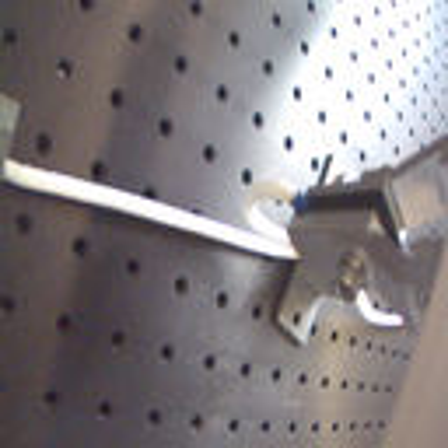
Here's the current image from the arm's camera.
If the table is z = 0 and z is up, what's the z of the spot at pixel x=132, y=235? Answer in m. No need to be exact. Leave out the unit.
0.00
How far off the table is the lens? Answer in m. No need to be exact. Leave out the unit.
0.15
